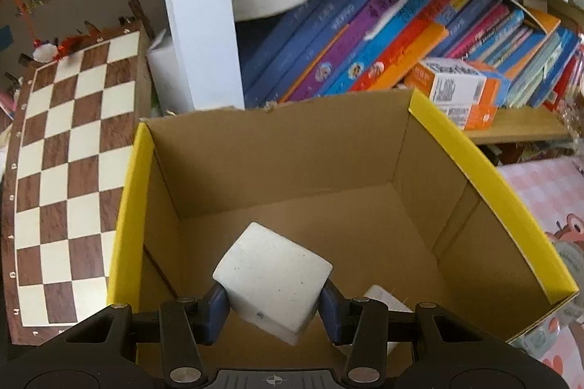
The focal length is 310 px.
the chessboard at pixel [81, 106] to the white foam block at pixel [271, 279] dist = 8.5 in
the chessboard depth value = 8.3 in
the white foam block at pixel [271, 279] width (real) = 2.0 in
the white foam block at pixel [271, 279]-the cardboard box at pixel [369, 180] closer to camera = the white foam block
